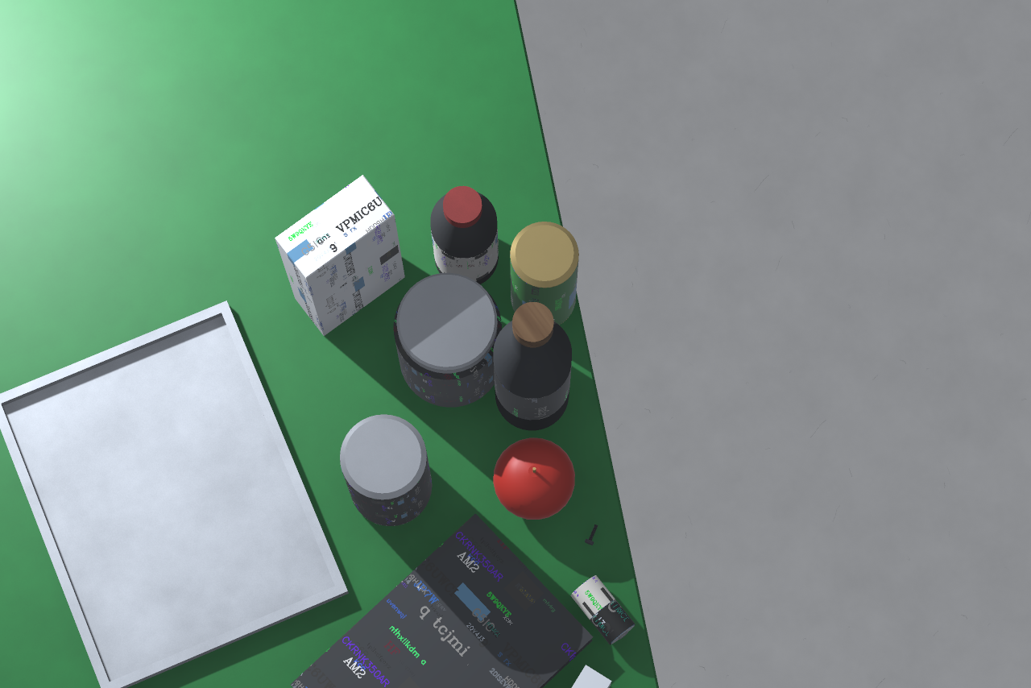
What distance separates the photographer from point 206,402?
6.705ft

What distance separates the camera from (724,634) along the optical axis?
103.44 inches

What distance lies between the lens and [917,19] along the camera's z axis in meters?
2.80

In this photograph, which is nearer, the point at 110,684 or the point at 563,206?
the point at 110,684

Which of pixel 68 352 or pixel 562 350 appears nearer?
pixel 562 350

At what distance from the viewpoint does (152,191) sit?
6.861ft

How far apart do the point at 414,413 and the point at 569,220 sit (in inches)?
28.94

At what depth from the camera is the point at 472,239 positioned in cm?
196.3

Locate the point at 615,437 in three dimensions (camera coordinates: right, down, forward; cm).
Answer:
(10.7, 10.0, 268.0)

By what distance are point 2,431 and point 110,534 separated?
122mm

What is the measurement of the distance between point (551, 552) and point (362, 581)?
0.15 metres

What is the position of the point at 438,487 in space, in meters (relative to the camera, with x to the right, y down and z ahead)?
(-0.062, 0.116, 2.029)

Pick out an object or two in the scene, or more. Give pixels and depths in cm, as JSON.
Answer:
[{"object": "bottle", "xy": [532, 368], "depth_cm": 188.0}, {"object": "box", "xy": [342, 254], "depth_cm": 190.3}]

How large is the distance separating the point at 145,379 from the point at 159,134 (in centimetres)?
21.1

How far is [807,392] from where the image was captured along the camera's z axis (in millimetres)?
2691

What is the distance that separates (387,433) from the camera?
6.283ft

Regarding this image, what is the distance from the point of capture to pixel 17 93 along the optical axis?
6.933 feet
